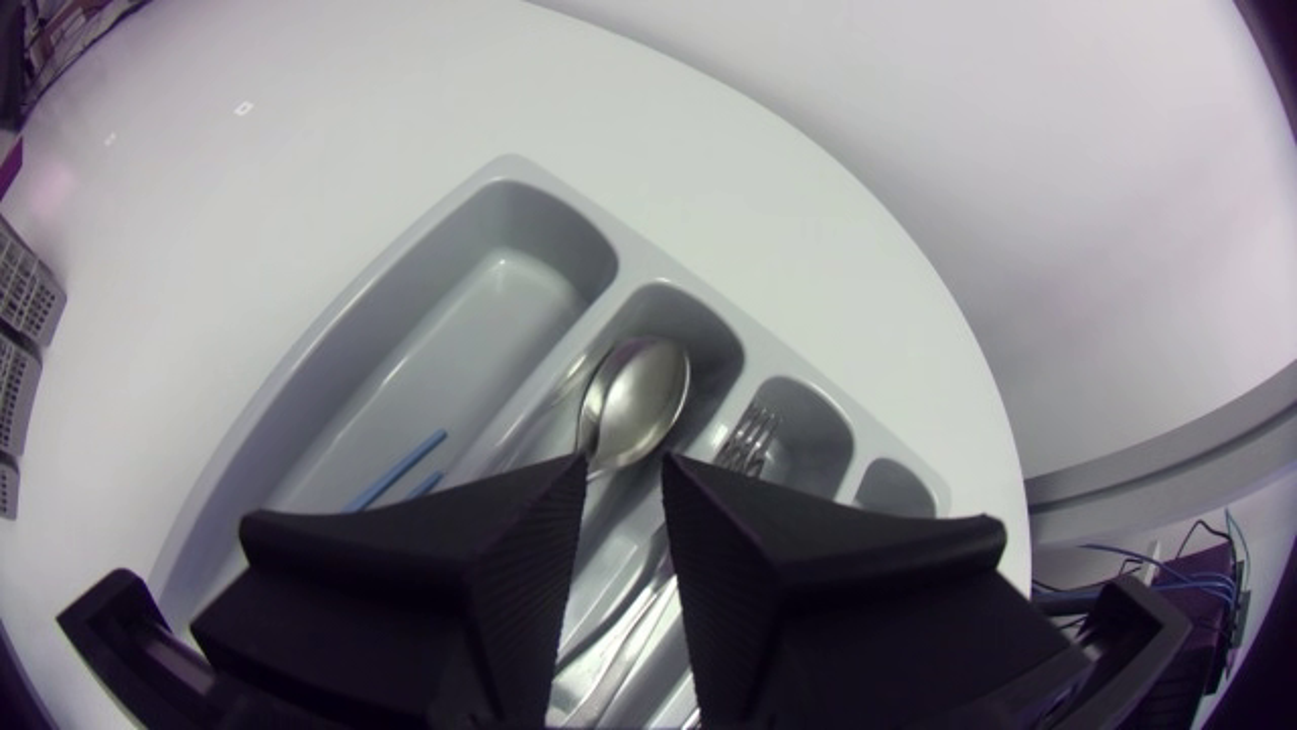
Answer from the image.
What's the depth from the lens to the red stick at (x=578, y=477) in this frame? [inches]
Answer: I can't spot any red stick.
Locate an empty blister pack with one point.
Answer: The camera can't see the empty blister pack from here.
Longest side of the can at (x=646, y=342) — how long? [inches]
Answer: This image doesn't seem to have a can in it.
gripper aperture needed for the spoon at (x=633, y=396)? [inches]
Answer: Maybe 1.7 inches.
